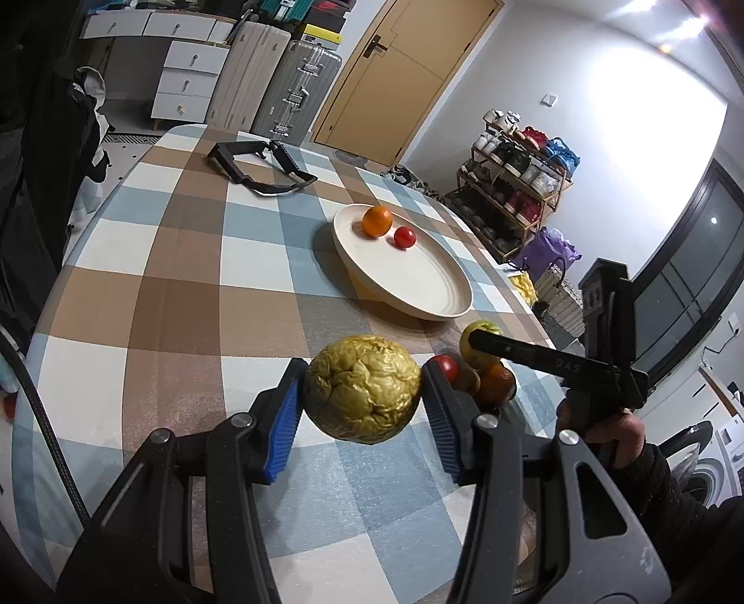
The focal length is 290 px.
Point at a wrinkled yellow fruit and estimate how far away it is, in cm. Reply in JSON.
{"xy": [363, 388], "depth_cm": 9.2}
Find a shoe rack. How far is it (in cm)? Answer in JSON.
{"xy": [516, 186], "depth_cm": 152.2}
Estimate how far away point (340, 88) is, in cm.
180.7
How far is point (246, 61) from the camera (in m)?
1.06
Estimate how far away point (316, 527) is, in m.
0.12
